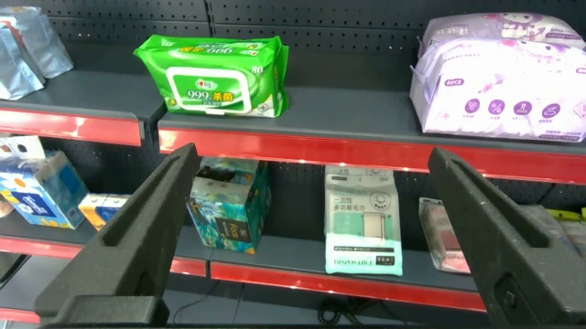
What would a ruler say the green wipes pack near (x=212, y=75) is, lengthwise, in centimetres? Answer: 19cm
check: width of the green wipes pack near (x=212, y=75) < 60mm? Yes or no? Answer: No
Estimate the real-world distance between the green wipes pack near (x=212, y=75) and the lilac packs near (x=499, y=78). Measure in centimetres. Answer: 36cm
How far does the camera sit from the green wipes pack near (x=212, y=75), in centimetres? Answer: 40cm
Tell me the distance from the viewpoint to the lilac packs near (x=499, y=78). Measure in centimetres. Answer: 36cm
